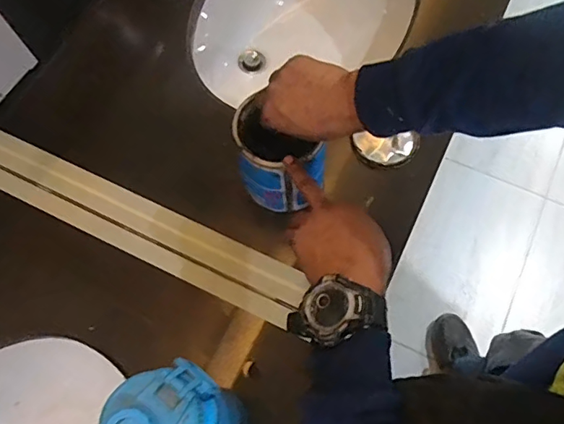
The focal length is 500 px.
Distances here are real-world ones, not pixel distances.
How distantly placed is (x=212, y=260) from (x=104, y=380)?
305 mm

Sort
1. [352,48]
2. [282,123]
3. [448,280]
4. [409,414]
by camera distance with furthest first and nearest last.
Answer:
[448,280] > [352,48] > [282,123] > [409,414]

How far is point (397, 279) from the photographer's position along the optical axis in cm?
146.6

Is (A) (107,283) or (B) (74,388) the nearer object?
(A) (107,283)

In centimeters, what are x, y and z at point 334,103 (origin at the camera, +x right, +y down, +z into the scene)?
(5.1, -10.4, 48.4)

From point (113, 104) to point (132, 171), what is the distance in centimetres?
11.1

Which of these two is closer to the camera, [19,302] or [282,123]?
[282,123]

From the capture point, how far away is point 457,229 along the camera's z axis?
155.7 centimetres

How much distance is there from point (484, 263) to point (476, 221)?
0.136 meters

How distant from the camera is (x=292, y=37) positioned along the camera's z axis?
1.005 meters

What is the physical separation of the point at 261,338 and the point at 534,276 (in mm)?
1201

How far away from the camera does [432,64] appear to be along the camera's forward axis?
0.421 m

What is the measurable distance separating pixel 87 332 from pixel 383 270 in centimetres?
39.2

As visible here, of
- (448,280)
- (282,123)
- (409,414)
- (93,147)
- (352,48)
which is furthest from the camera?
(448,280)

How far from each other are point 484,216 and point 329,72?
1228 mm

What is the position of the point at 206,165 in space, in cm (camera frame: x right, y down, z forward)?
(-10.4, -6.4, 70.2)

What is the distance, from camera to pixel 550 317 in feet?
4.536

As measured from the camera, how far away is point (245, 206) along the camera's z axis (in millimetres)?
677

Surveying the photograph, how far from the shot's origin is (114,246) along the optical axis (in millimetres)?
663

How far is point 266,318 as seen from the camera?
0.614 meters

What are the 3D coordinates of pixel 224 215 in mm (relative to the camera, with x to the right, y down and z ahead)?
(-75, 5, 675)

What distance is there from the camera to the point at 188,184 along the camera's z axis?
69.5 centimetres

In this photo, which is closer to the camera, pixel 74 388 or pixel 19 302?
pixel 19 302
